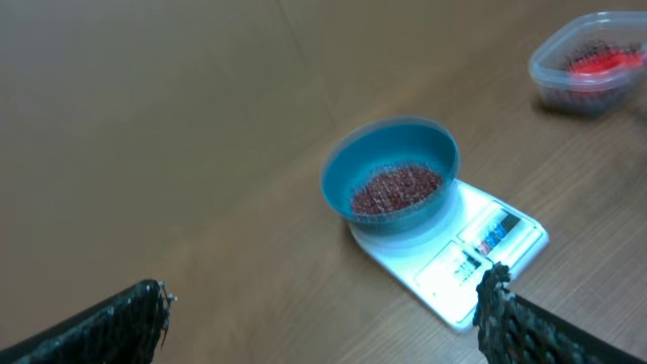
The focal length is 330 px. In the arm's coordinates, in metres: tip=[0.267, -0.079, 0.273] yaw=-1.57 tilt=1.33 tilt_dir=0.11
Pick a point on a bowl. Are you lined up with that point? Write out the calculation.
Bowl: at (396, 141)
Where the gripper would land if it went straight down: below the picture
Offset right in the picture ~ 0.027 m
Offset up in the picture ~ 0.332 m
Picture right, in the arm's axes = (cos(yaw), sin(yaw)) = (cos(-1.57), sin(-1.57)) = (0.001, -1.000)
Picture up, in the arm's axes = (-sin(yaw), cos(yaw)) = (1.000, 0.001)
Move = offset right * picture right + offset up * picture up = 0.027 * (0.001, -1.000) + 0.332 * (1.000, 0.001) = (0.332, -0.027) m
New position = tip + move = (0.267, -0.079) + (0.332, -0.027) = (0.599, -0.106) m
Distance to move = sqrt(0.332**2 + (-0.027)**2) = 0.333 m
Lined up (within 0.02 m)? 0.333 >= 0.02, so no
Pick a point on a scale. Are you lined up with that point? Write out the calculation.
Scale: at (439, 256)
Where the gripper would land if it went straight down: below the picture
Offset right in the picture ~ 0.037 m
Offset up in the picture ~ 0.176 m
Picture right, in the arm's axes = (cos(yaw), sin(yaw)) = (cos(-1.57), sin(-1.57)) = (0.001, -1.000)
Picture up, in the arm's axes = (-sin(yaw), cos(yaw)) = (1.000, 0.001)
Move = offset right * picture right + offset up * picture up = 0.037 * (0.001, -1.000) + 0.176 * (1.000, 0.001) = (0.176, -0.037) m
New position = tip + move = (0.267, -0.079) + (0.176, -0.037) = (0.443, -0.116) m
Distance to move = sqrt(0.176**2 + (-0.037)**2) = 0.180 m
Lined up (within 0.02 m)? 0.180 >= 0.02, so no
